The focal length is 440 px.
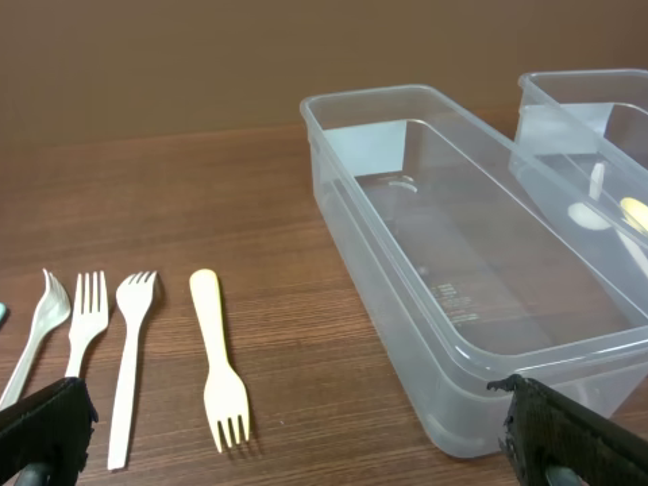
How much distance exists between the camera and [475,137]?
1.165 feet

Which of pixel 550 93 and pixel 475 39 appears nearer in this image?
pixel 550 93

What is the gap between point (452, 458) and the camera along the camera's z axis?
0.242 metres

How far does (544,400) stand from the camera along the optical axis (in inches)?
3.31

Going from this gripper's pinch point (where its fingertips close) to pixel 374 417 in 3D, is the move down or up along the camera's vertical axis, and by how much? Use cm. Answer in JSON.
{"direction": "down", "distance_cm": 6.9}

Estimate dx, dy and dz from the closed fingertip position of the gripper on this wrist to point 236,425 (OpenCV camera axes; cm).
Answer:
(-4.5, 7.3, 15.7)

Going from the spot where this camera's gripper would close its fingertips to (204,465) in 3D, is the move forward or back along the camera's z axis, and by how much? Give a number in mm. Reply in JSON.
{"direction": "forward", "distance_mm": 142}

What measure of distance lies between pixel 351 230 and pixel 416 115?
0.593 ft

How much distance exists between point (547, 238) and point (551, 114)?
0.157 m

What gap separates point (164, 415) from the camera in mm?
260

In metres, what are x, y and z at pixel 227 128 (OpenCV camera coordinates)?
(-0.132, -0.155, 0.590)

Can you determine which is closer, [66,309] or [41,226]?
[66,309]

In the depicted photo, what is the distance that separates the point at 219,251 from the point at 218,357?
0.120 metres

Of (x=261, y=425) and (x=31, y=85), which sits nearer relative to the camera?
(x=261, y=425)

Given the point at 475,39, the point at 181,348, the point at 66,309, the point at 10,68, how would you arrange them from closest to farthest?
the point at 181,348 → the point at 66,309 → the point at 10,68 → the point at 475,39

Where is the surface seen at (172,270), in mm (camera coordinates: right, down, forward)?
(-129, 23, 365)

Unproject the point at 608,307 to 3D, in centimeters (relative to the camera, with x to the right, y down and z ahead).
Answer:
(17.0, 3.8, 27.0)

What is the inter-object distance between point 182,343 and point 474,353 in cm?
20.3

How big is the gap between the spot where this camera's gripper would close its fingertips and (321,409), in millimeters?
182

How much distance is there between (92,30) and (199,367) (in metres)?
0.425

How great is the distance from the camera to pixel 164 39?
0.508 m

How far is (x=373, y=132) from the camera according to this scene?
17.09 inches

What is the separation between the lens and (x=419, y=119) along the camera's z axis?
1.408 ft

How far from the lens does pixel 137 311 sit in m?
0.320

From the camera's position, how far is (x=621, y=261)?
0.252 m

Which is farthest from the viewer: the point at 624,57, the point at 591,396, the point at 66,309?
the point at 624,57

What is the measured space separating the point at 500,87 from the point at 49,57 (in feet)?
1.920
